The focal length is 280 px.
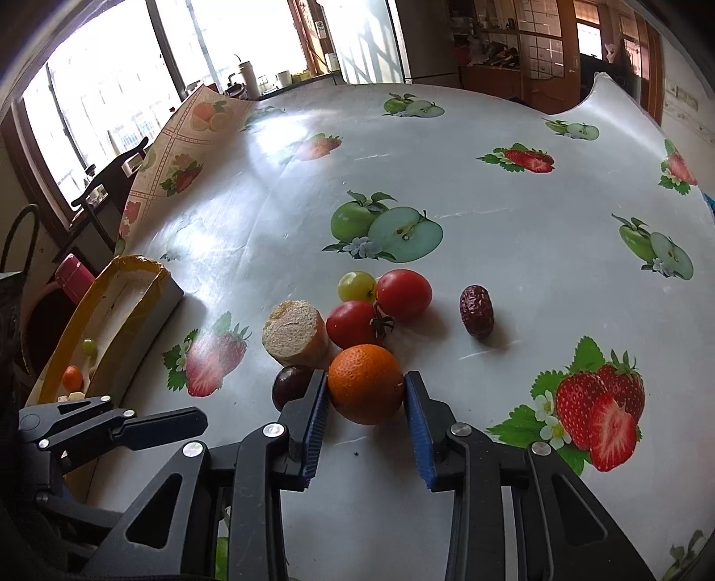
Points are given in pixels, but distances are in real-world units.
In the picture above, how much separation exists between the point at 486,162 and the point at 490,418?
25.2cm

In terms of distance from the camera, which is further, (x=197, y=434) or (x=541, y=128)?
(x=541, y=128)

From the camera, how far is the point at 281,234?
0.231 m

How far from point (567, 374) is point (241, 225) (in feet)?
0.976

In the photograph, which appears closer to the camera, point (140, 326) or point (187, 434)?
point (187, 434)

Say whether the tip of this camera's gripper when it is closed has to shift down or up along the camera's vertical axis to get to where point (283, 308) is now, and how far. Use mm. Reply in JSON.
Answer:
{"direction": "up", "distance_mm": 36}

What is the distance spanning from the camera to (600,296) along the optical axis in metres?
0.128

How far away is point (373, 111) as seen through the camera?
33.1 cm

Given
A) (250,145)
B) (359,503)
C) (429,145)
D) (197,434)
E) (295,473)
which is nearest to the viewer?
(295,473)

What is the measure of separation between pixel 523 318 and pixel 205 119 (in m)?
0.584

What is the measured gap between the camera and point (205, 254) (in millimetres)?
253

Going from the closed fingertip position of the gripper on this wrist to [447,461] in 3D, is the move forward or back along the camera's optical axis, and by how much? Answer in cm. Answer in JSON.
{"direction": "back", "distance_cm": 6.0}

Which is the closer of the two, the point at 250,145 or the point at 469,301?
the point at 469,301

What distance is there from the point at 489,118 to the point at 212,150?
1.492 feet

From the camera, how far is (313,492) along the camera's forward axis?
11.1 centimetres

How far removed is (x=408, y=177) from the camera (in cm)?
24.2

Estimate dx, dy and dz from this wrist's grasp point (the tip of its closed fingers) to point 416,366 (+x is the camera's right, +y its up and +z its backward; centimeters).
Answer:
(2.6, 0.6, -1.3)

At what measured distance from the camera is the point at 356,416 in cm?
10.9

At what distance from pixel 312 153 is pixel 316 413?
303 millimetres

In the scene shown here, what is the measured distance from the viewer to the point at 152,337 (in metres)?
0.201

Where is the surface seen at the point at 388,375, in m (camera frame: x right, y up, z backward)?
(0.010, -0.027, -0.109)

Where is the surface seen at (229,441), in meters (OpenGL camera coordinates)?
(-0.083, -0.081, -0.138)

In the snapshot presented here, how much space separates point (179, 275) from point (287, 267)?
14.9 cm

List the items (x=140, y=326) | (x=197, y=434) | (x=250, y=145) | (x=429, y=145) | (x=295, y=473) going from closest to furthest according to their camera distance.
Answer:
(x=295, y=473) → (x=197, y=434) → (x=140, y=326) → (x=429, y=145) → (x=250, y=145)

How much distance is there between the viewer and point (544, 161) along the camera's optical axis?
22.5cm

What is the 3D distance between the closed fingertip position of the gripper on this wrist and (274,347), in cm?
5.4

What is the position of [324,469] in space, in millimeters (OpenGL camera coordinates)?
(-20, -79, -118)
